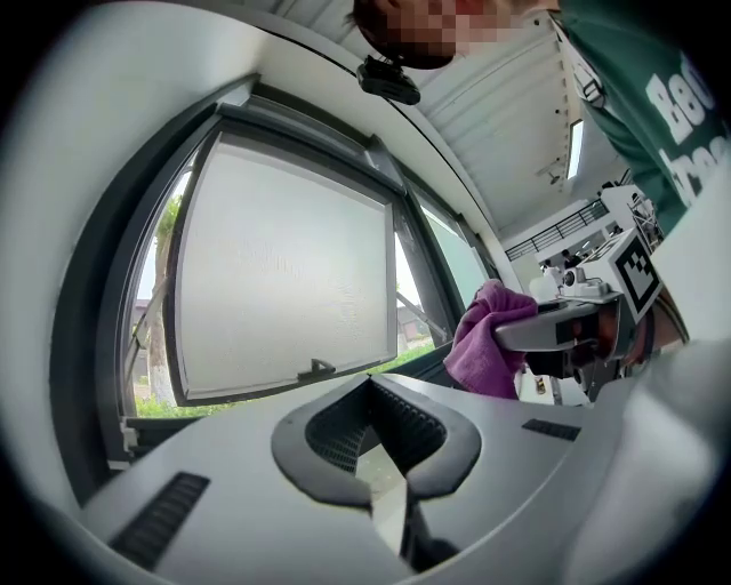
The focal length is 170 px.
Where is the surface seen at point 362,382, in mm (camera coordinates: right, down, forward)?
(-2, 54, 95)

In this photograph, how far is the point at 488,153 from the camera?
4.897ft

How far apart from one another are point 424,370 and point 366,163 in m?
0.74

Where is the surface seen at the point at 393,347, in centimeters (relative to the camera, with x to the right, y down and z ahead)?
(11.5, 23.6, 68.8)

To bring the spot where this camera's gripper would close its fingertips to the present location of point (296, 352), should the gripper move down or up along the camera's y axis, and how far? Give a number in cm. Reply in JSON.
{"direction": "down", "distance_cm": 11.8}

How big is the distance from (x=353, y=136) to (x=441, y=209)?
1250 millimetres

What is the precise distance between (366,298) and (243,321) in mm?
408

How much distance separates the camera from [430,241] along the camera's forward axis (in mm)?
683

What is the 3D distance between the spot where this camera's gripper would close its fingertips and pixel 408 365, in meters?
0.29

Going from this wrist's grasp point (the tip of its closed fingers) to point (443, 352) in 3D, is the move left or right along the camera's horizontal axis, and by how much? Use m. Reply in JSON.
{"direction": "right", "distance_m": 0.223}

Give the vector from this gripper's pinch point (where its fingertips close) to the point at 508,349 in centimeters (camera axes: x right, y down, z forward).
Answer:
(13.4, 0.5, 2.8)

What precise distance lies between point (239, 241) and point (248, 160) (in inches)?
11.16

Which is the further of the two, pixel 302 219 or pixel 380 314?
pixel 380 314

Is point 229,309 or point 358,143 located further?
point 358,143

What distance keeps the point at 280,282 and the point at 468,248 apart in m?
2.02

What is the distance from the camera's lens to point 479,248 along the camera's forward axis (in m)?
2.02

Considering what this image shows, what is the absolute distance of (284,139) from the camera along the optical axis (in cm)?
40.1

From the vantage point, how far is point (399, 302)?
75.7 cm

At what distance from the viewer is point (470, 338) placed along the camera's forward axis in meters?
0.18

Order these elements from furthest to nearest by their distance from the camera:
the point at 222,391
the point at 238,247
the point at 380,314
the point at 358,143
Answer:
1. the point at 358,143
2. the point at 380,314
3. the point at 238,247
4. the point at 222,391

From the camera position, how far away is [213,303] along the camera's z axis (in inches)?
12.98

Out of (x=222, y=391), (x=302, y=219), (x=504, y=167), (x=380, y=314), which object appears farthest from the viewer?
(x=504, y=167)

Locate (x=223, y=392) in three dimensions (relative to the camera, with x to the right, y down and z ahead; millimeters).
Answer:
(-343, 246, 311)

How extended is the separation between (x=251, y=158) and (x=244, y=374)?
0.63m

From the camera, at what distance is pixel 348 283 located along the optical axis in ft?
1.98

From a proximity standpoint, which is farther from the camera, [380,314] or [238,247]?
[380,314]

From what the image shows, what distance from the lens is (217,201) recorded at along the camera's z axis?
35.3cm
